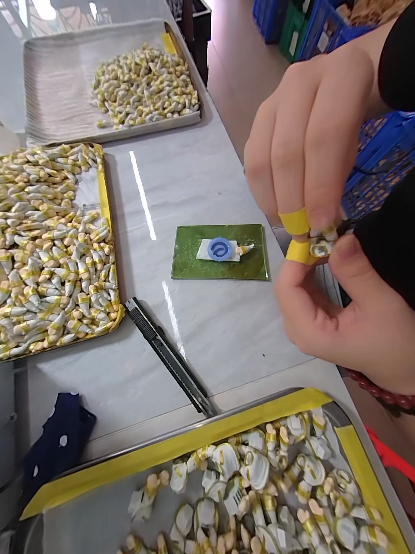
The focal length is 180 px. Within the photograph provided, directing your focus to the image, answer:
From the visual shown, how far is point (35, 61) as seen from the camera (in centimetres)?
28.6

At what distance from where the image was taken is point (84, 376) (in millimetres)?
177

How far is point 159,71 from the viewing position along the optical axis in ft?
0.859

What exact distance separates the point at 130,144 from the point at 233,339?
0.290 meters

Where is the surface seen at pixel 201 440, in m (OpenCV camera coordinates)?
(-0.004, 0.132, 0.149)

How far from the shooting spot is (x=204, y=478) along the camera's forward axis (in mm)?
146

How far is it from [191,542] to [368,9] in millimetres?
2109

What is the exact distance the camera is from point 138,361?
18.1 centimetres

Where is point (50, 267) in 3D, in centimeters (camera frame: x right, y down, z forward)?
(-14.8, -0.9, 17.4)

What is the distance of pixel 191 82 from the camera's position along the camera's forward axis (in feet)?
0.906

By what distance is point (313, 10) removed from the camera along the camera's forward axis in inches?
42.79

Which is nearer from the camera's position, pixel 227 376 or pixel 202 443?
pixel 202 443

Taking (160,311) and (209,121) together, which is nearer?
(160,311)

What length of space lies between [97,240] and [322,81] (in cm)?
21.2

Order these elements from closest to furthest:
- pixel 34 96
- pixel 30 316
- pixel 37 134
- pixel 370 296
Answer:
pixel 370 296
pixel 30 316
pixel 37 134
pixel 34 96

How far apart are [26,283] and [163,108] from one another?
276 mm

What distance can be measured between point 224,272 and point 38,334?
0.618 feet

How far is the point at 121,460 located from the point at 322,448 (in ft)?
0.518

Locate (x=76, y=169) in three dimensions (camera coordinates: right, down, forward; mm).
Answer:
(-166, -137, 234)

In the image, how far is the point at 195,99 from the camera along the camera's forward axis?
0.263m

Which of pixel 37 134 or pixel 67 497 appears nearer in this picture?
pixel 67 497

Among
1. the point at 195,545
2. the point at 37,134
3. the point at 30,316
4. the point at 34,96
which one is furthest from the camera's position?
the point at 34,96

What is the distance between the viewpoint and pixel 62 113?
0.870ft
